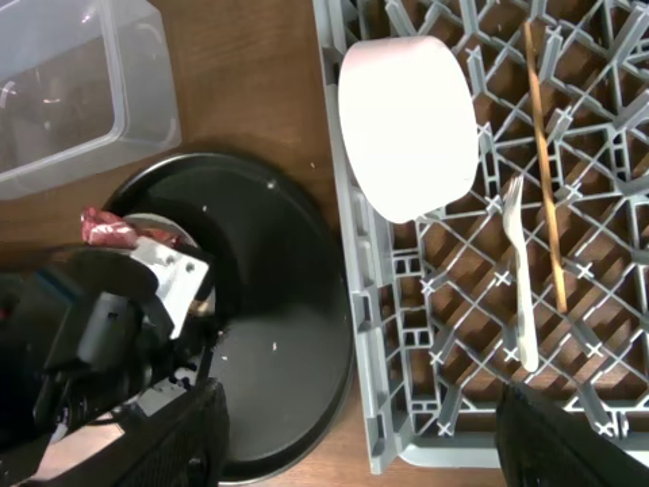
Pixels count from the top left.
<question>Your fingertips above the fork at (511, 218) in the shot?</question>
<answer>no</answer>
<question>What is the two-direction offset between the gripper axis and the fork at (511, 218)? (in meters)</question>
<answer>0.121 meters right, 0.060 meters down</answer>
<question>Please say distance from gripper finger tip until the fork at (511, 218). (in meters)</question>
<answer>approx. 0.298 meters</answer>
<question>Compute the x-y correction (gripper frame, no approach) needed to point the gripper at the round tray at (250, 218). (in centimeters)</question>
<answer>12.2 centimeters left, 10.0 centimeters down</answer>
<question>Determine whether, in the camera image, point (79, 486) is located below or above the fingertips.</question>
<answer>below</answer>
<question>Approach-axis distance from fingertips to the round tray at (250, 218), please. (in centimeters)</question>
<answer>approx. 36.5 centimeters</answer>
